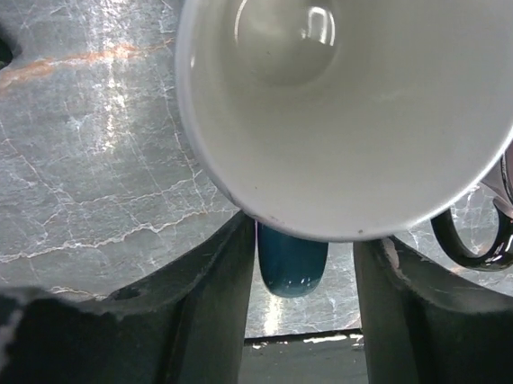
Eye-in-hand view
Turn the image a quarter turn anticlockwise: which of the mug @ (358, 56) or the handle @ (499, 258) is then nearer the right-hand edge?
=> the handle
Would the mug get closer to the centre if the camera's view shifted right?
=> yes
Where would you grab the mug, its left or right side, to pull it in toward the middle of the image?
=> left
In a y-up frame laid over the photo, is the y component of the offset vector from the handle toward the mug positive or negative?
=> positive
